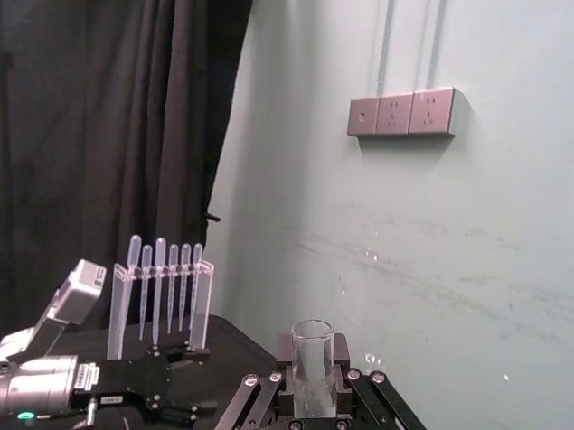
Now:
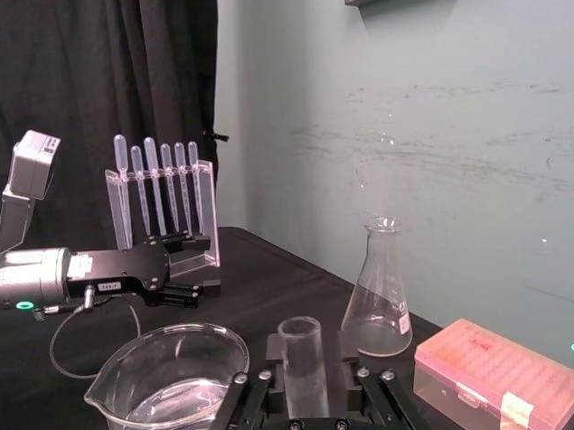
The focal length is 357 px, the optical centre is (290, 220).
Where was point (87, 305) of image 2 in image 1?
[89, 422]
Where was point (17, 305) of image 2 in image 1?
[19, 416]
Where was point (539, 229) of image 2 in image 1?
[502, 365]
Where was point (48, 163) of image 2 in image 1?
[96, 295]
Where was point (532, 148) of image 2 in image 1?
[498, 291]
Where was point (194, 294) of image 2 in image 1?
[193, 417]
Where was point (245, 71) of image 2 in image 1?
[246, 163]
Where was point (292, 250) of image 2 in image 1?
[266, 339]
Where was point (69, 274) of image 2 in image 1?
[76, 385]
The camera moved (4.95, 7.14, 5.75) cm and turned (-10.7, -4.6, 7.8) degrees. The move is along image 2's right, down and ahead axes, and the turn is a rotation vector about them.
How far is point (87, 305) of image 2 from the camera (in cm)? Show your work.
In image 1: (89, 422)
Lens distortion: small
Corrected for the turn = (89, 422) rotated by (10.7, 4.6, -7.8) degrees = (161, 356)
Parallax in x = 161 - 87 = 74 px
Pixels from centre = 161 - 290 = -129 px
Depth = (focal length × move right - pixels from centre × move ahead) / parallax = (357 × 4.95 - (-129) × 5.75) / 74 = (1767.15 - (-741.75)) / 74 = 2508.9 / 74 = 33.9 cm
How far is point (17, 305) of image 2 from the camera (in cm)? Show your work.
In image 1: (19, 416)
Lens distortion: small
Corrected for the turn = (19, 416) rotated by (10.7, 4.6, -7.8) degrees = (102, 357)
Parallax in x = 102 - 17 = 85 px
Pixels from centre = 102 - 290 = -188 px
Depth = (focal length × move right - pixels from centre × move ahead) / parallax = (357 × 4.95 - (-188) × 5.75) / 85 = (1767.15 - (-1081)) / 85 = 2848.15 / 85 = 33.5 cm
